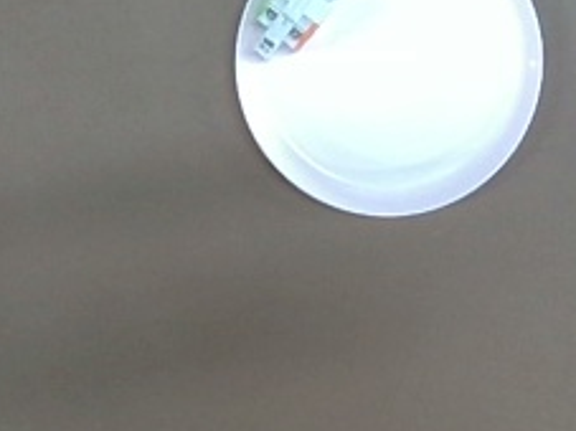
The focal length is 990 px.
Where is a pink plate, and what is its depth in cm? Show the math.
Pixel: (412, 112)
Edge pixels: (234, 62), (544, 62)
Span in the image = 544 - 234 = 310 px
Physical span ≈ 18.6 cm
Distance = focal length × physical span / span in the image = 990 × 18.6 / 310 = 59.4 cm
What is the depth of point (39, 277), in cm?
63.8
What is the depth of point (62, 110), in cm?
61.7
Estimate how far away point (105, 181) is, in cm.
62.4
